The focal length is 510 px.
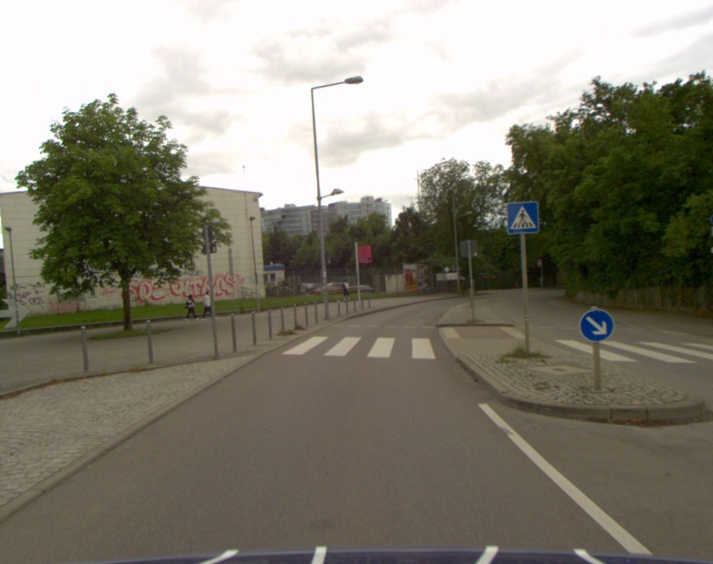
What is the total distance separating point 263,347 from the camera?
13.9 meters

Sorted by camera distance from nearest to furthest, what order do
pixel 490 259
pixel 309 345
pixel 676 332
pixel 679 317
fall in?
pixel 309 345 < pixel 676 332 < pixel 679 317 < pixel 490 259

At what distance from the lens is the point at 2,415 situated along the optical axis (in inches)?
265

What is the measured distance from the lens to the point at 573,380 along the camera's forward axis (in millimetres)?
8482

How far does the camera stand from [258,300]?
120 feet

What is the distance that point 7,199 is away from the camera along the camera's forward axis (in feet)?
110

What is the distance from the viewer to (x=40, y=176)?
68.4 feet

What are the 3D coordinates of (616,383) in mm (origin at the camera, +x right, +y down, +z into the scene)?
(4100, 1629, 8379)

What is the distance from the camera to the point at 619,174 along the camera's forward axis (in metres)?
21.8

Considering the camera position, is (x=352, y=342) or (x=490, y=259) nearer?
(x=352, y=342)

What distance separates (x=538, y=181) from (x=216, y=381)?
116 ft

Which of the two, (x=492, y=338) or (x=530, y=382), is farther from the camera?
(x=492, y=338)

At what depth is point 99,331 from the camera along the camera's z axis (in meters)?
26.8

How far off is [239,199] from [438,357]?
31.2 m

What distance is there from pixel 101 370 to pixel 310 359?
16.3ft

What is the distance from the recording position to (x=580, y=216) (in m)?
27.2

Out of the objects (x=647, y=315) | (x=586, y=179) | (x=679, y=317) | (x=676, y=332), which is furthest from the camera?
(x=586, y=179)

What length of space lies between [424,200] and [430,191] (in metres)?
1.53

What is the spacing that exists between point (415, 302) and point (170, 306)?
18.7 m

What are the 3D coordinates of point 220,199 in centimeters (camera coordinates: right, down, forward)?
(-1104, -649, 3957)

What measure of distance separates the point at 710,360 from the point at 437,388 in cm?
712

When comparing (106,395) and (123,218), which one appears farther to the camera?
(123,218)

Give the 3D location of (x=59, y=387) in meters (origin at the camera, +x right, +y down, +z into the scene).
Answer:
(-5.27, 1.85, 8.52)
